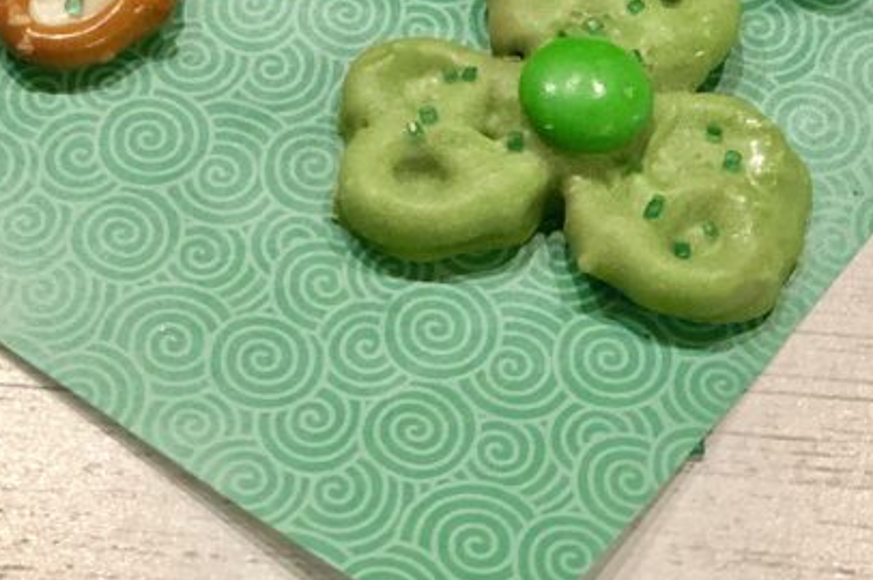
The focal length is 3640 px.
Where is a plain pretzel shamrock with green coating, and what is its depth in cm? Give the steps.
Position in the image: (585, 127)
Endpoints: (351, 69), (809, 183)
Apparent size = sqrt((809 - 351)^2 + (183 - 69)^2) = 472 px
True size: about 5.8 cm
Distance = focal length * true size / apparent size = 3640 * 5.8 / 472 = 44.7 cm
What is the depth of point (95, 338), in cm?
44.4
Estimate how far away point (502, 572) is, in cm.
42.7
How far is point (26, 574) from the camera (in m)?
0.435
